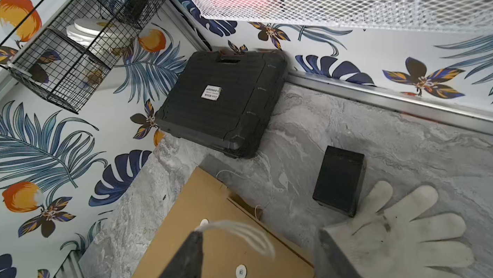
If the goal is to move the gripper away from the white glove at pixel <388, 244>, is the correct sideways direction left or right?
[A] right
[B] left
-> [B]
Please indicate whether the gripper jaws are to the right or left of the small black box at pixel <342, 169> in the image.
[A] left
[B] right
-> [A]
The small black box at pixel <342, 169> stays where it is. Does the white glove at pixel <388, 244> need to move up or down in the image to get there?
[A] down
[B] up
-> [B]
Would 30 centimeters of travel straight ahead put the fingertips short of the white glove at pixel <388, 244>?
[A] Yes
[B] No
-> [B]
